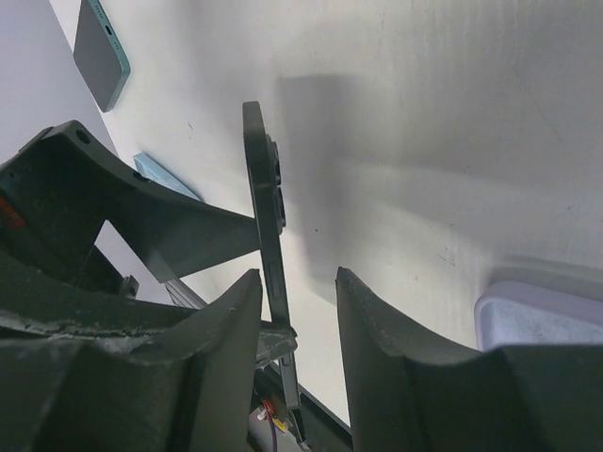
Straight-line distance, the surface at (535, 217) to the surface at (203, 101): 22 centimeters.
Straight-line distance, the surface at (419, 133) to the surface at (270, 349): 10 centimeters.
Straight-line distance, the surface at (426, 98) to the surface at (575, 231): 6 centimeters.
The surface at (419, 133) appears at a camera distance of 14 centimeters.
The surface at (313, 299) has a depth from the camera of 27 centimeters.
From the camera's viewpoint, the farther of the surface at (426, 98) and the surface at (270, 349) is the surface at (270, 349).
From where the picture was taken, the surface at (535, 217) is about 12 centimeters away.
